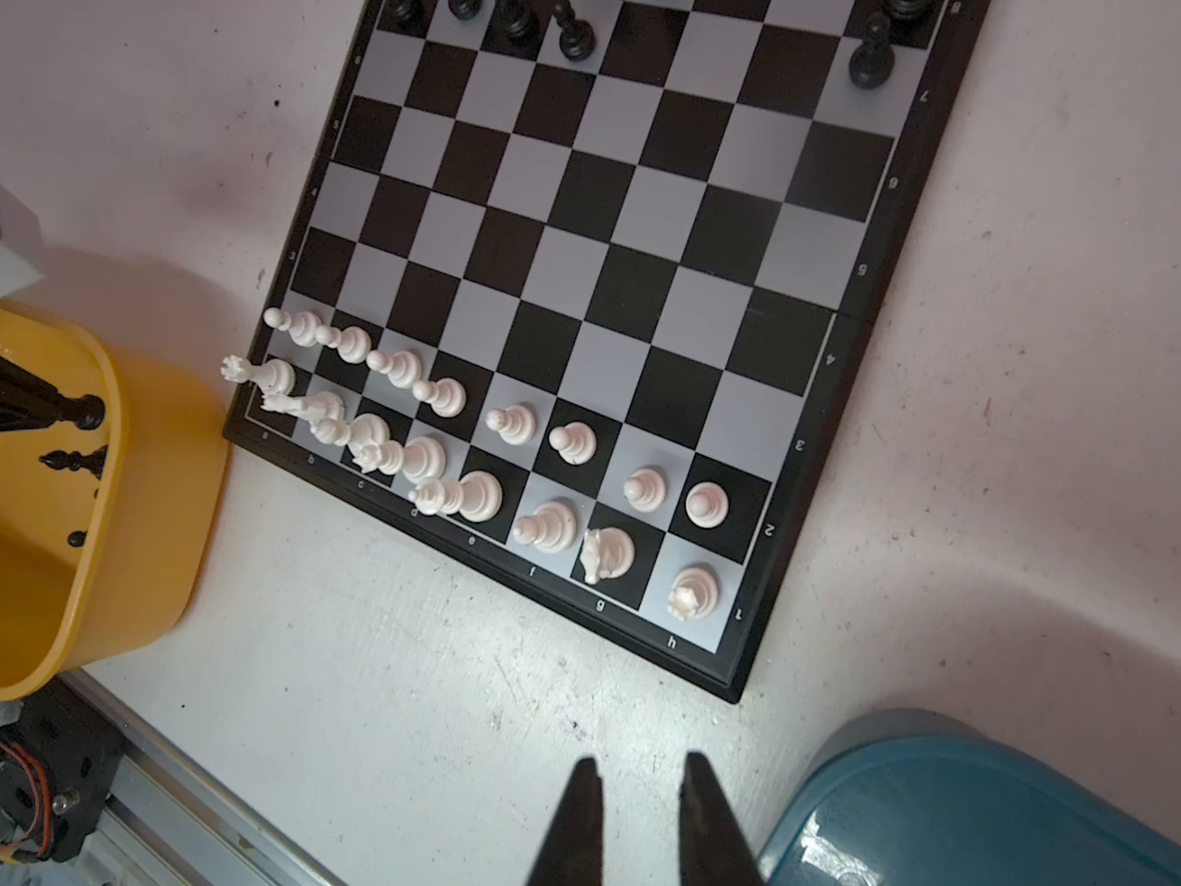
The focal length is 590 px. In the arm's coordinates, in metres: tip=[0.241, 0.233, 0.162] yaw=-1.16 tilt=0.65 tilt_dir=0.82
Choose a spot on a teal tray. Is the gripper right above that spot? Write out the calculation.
Teal tray: pixel (1008, 859)
Spot straight below the gripper: (732, 636)
Gap right in the picture ≈ 0.077 m
Gap up in the picture ≈ -0.043 m
Picture right, in the arm's axes = (cos(yaw), sin(yaw)) = (cos(-1.16), sin(-1.16)) = (0.399, -0.917)
Picture up, in the arm's axes = (-sin(yaw), cos(yaw)) = (0.917, 0.399)
Move = gap right · picture right + gap up · picture up = 0.077 · (0.399, -0.917) + (-0.043) · (0.917, 0.399) = (-0.009, -0.088) m
Goal = tip + move = (0.241, 0.233) + (-0.009, -0.088) = (0.232, 0.145) m
Distance to move = √((-0.009)² + (-0.088)²) = 0.088 m
Lined up (within 0.02 m)? 0.088 ≥ 0.02, so no
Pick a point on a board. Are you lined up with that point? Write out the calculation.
Board: pixel (622, 227)
Spot straight below the gripper: (732, 636)
Gap right in the picture ≈ -0.040 m
Gap up in the picture ≈ 0.155 m
Picture right, in the arm's axes = (cos(yaw), sin(yaw)) = (cos(-1.16), sin(-1.16)) = (0.399, -0.917)
Picture up, in the arm's axes = (-sin(yaw), cos(yaw)) = (0.917, 0.399)
Move = gap right · picture right + gap up · picture up = -0.040 · (0.399, -0.917) + 0.155 · (0.917, 0.399) = (0.126, 0.099) m
Goal = tip + move = (0.241, 0.233) + (0.126, 0.099) = (0.367, 0.332) m
Distance to move = √(0.126² + 0.099²) = 0.160 m
Lined up (within 0.02 m)? 0.160 ≥ 0.02, so no
